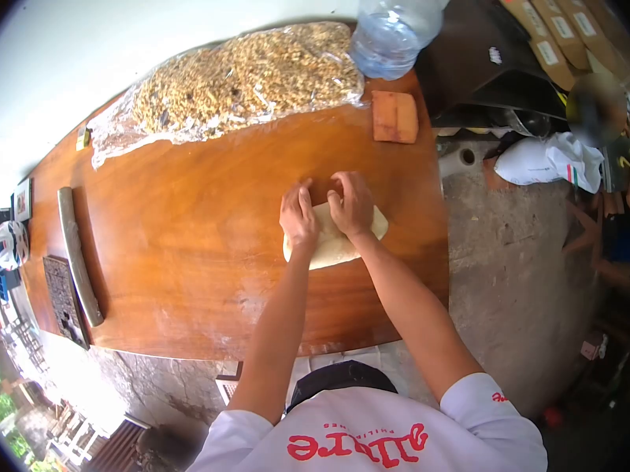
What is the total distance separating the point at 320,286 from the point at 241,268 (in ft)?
0.655

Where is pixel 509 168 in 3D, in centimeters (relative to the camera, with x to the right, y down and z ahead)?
(120.7, -41.7, 109.7)

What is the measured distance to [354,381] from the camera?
0.479m

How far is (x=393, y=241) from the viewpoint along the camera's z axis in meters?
0.561

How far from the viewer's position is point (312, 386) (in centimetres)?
49.5

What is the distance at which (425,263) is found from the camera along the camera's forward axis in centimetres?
56.4

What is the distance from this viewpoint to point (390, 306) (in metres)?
0.380

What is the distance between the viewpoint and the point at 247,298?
0.586 metres

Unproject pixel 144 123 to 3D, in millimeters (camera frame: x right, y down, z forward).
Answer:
(-468, -309, 491)

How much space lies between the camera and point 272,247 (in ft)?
1.865

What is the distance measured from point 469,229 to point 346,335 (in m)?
1.134

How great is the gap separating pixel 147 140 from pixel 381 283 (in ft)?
2.223

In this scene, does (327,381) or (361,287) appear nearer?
(327,381)

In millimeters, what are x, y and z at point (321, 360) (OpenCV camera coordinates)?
(20, 380, 669)

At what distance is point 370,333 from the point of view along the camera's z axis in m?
0.598

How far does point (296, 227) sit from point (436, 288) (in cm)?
40.5

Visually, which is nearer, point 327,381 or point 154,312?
point 327,381

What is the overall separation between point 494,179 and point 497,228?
32.9 cm

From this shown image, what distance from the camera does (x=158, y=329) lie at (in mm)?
608

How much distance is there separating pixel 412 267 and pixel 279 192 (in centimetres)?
37.2
